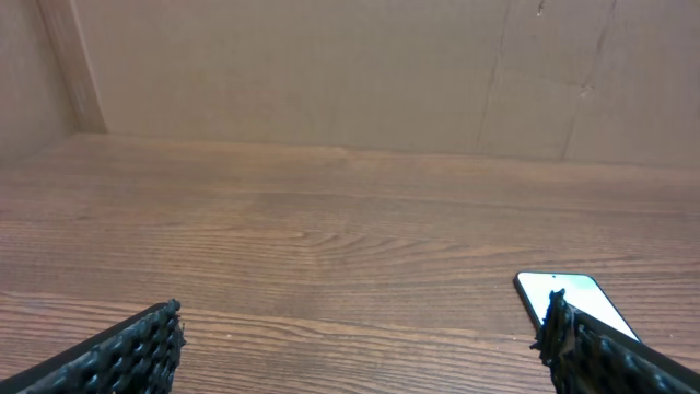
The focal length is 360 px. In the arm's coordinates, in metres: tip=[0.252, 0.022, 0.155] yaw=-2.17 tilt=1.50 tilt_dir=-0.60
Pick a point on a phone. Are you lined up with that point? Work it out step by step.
Phone: at (536, 284)
Going straight down, the gripper lands: below the image
Error right in the image ≈ 0.182 m
Error up in the image ≈ 0.185 m
Image right, in the arm's axes = (cos(yaw), sin(yaw)) = (cos(-2.17), sin(-2.17)) = (-0.564, -0.826)
Image up, in the arm's axes = (-sin(yaw), cos(yaw)) = (0.826, -0.564)
Move = error right * image right + error up * image up = 0.182 * (-0.564, -0.826) + 0.185 * (0.826, -0.564) = (0.050, -0.255) m
Target = tip + move = (0.252, 0.022) + (0.050, -0.255) = (0.302, -0.233) m
Length of the move = sqrt(0.050^2 + (-0.255)^2) = 0.260 m
Lined up (within 0.02 m)? 0.260 >= 0.02, so no
